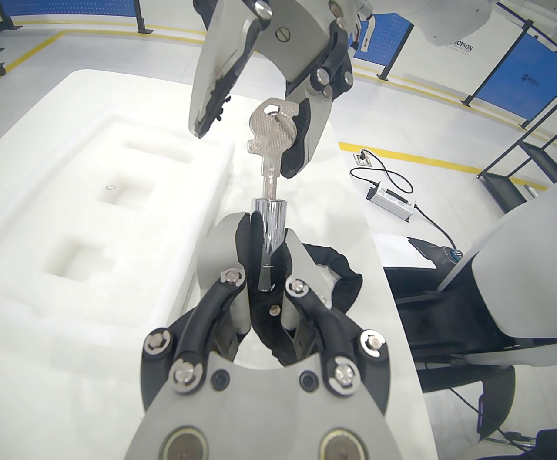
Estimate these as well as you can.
**What depth would a depth sensor at the camera report for the chrome lock cylinder near <270, 222>? A rough figure will do.**
about 108mm

**What's the as-the-crow-flies distance from the silver key near <271, 130> to the chrome lock cylinder near <270, 222>? A rough figure will do.**
about 47mm

**Estimate how far from the lens the silver key near <271, 130> is. A rough figure will do.**
about 106mm

**how far away is pixel <260, 269> from the camera in this shot
A rough figure will do.**
about 110mm

